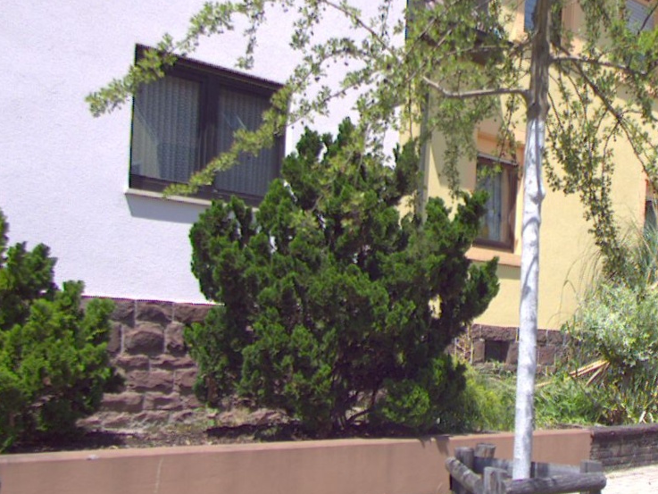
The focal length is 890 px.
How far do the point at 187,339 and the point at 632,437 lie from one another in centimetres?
444

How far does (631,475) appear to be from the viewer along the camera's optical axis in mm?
7836

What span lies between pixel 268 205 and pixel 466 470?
8.52ft

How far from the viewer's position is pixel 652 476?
7.82 m

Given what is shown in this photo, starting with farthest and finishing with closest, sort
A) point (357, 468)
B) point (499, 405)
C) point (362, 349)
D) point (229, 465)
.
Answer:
point (499, 405) → point (362, 349) → point (357, 468) → point (229, 465)

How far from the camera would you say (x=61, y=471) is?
5078 mm

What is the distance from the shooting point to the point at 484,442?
7.14m

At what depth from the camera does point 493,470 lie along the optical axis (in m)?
7.16

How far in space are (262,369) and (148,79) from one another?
366 cm

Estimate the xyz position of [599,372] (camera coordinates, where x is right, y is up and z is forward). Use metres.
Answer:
(3.50, -1.54, 11.11)

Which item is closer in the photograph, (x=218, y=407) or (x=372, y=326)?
(x=372, y=326)

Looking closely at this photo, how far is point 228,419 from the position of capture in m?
9.01

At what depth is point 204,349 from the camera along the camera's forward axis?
6.91 metres

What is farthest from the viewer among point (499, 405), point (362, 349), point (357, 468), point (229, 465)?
point (499, 405)

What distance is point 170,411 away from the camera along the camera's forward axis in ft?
28.4

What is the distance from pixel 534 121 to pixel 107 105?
1.43 meters

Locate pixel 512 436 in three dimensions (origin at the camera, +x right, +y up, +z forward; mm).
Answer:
(1557, -1542, 7322)

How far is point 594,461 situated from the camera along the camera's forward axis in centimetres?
798

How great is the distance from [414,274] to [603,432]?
9.61 feet

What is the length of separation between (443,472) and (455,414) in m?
1.49

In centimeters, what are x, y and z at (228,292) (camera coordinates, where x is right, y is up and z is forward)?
(-74, -33, 669)

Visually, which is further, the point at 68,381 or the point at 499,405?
the point at 499,405

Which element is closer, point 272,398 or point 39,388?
point 39,388
